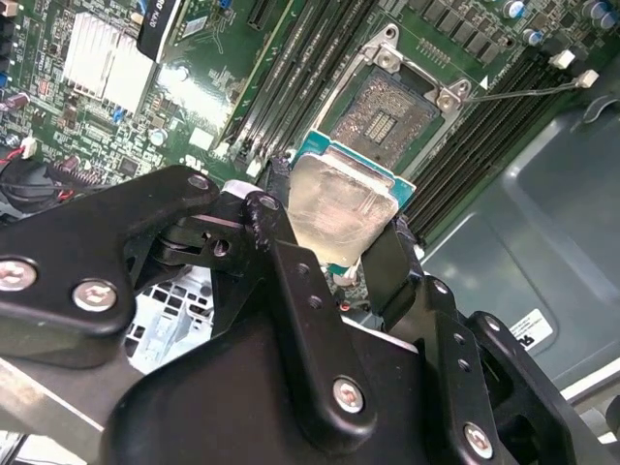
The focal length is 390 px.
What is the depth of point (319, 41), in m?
0.22
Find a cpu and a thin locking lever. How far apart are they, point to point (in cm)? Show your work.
Cpu: at (342, 205), depth ~ 14.4 cm
Thin locking lever: at (533, 92), depth ~ 22.9 cm
Offset across the image ~ 14.3 cm
Depth offset = 22.9 - 14.4 = 8.5 cm
Total distance = sqrt(offset across the image**2 + depth offset**2) = sqrt(14.3**2 + 8.5**2) = 16.6 cm
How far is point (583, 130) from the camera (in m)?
0.23
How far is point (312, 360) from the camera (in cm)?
6.4
